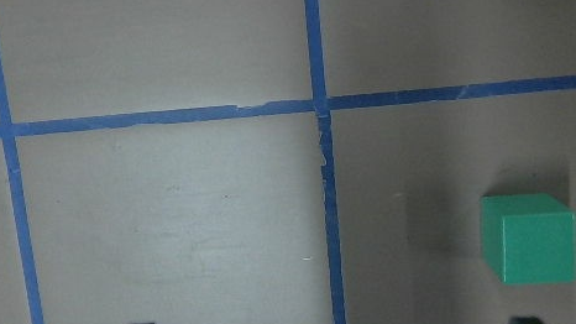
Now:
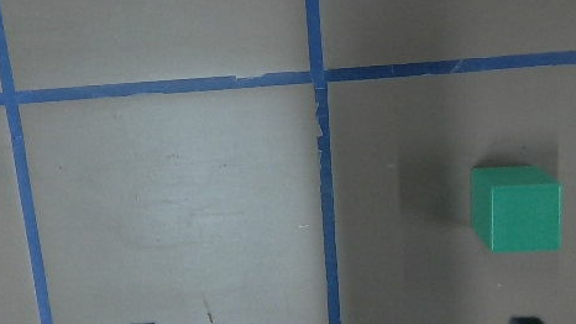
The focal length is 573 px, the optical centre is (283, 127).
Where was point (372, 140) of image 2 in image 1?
[378, 169]
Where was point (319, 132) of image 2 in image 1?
[323, 162]
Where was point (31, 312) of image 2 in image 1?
out of view
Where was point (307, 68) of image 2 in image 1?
[309, 96]
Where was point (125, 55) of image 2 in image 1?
[124, 85]
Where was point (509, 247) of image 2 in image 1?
[523, 279]
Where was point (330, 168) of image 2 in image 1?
[335, 198]
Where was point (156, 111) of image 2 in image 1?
[155, 142]
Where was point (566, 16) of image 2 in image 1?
[573, 40]
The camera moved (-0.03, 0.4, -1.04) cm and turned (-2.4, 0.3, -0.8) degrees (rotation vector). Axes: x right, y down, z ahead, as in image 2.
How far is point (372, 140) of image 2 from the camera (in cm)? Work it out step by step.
Match in image 1: (378, 169)
Lens distortion: small
Corrected for the turn = (378, 169) rotated by (2.4, -0.3, 0.8) degrees = (374, 146)
Parallax in y = 146 − 140 = 6 px, too small to triangulate
Depth by eye ≈ 44.2 cm
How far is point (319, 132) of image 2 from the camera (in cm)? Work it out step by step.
Match in image 1: (323, 162)
Lens distortion: small
Corrected for the turn = (323, 162) rotated by (2.4, -0.3, 0.8) degrees = (320, 138)
Parallax in y = 138 − 132 = 6 px, too small to triangulate
Depth by eye ≈ 44.2 cm
